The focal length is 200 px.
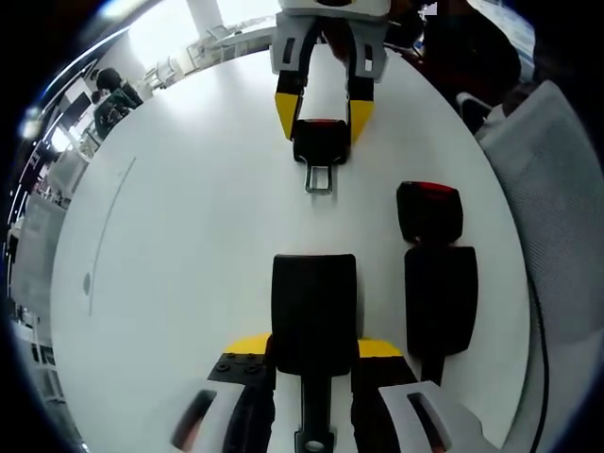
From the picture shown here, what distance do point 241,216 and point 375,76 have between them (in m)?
0.169

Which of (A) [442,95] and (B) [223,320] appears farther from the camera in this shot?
(A) [442,95]

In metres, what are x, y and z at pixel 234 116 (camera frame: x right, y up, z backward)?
(-0.108, 0.175, -0.226)

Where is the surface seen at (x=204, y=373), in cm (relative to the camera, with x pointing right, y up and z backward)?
(-8.7, -10.6, -11.9)

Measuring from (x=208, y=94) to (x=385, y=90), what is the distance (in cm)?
33.0

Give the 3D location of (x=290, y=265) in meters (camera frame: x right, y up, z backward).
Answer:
(-0.012, -0.013, -0.111)

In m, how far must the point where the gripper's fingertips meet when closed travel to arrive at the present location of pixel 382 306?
0.050

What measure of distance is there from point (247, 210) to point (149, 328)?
15.5 centimetres

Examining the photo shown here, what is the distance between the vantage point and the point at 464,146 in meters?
0.176

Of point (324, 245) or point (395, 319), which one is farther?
point (324, 245)

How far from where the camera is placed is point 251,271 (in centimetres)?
14.6

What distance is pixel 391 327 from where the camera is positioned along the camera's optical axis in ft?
0.402

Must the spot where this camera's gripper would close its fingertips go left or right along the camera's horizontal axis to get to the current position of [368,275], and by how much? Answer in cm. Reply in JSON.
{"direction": "right", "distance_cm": 3.7}

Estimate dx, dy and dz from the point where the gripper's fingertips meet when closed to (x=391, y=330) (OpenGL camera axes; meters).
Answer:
(0.052, -0.004, -0.006)

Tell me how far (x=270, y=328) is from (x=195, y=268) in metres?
0.083

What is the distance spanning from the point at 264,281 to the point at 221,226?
65mm

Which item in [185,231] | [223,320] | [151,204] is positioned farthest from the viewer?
[151,204]

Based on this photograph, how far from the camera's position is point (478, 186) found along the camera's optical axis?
15.5 centimetres

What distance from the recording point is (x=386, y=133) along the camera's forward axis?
0.612 feet

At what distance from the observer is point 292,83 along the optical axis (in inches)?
5.11

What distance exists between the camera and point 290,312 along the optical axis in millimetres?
104

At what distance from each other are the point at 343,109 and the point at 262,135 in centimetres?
10.4

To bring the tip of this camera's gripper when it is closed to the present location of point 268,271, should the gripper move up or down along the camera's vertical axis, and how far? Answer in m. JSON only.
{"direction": "up", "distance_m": 0.036}

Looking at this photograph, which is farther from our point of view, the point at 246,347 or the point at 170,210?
the point at 170,210

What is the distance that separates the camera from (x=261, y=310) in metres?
0.135

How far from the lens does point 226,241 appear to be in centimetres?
15.7

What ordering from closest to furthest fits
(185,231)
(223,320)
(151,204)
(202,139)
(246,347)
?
(246,347), (223,320), (185,231), (151,204), (202,139)
